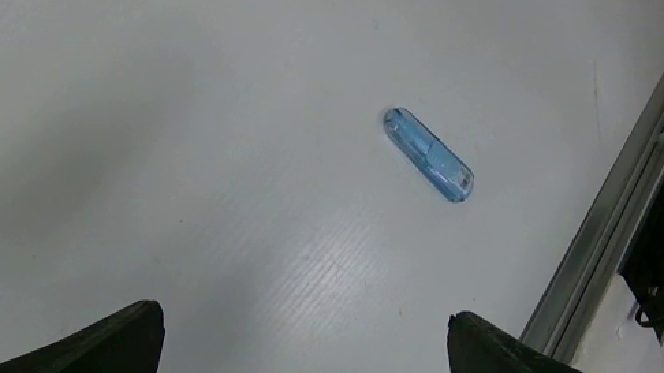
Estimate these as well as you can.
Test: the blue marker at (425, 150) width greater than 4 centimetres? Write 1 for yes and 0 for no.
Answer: 0
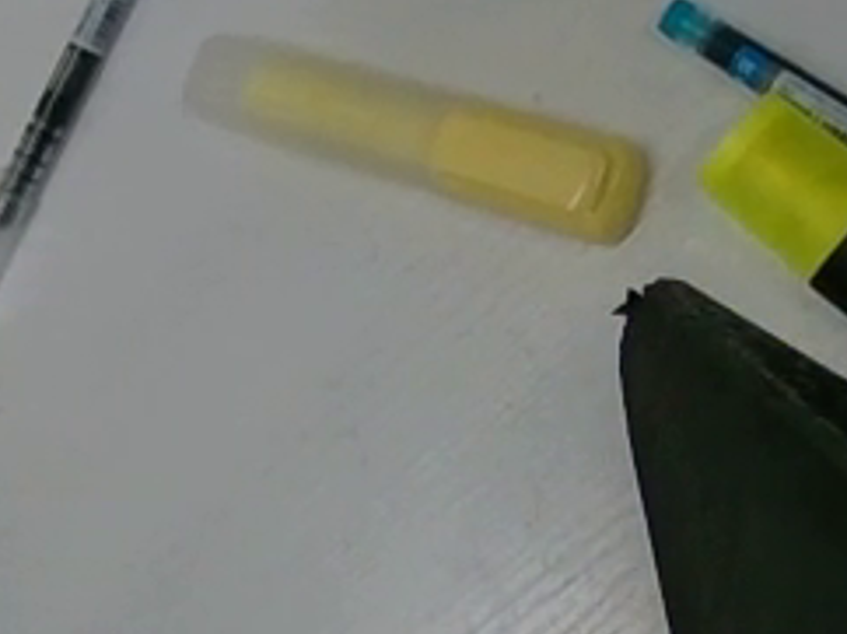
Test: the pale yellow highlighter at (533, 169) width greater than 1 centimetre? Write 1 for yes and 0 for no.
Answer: 1
